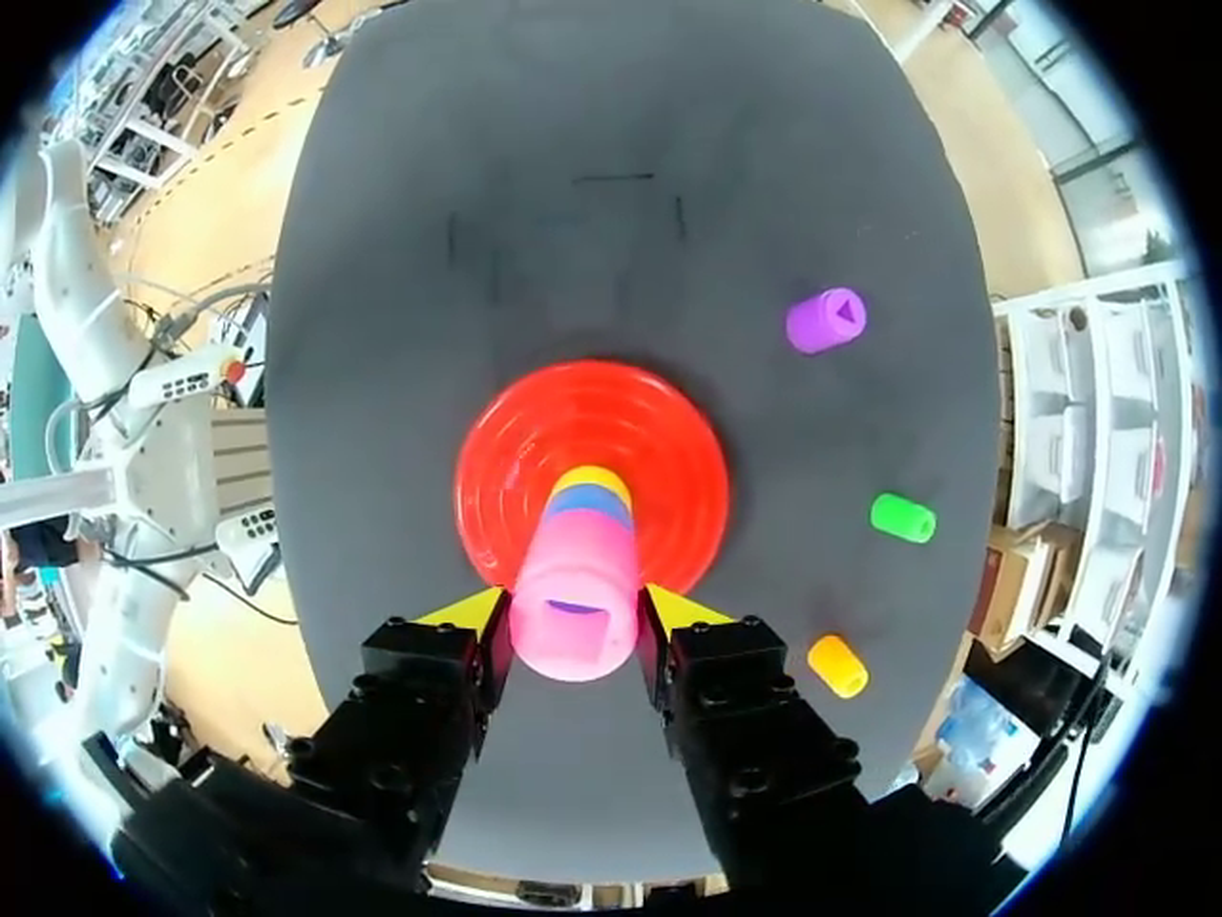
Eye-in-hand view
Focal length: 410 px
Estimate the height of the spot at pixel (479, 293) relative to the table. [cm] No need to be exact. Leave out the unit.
0
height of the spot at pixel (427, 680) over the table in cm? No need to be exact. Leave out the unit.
18
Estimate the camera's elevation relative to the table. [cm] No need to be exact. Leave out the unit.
25
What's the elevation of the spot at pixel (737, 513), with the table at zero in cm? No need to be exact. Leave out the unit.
0
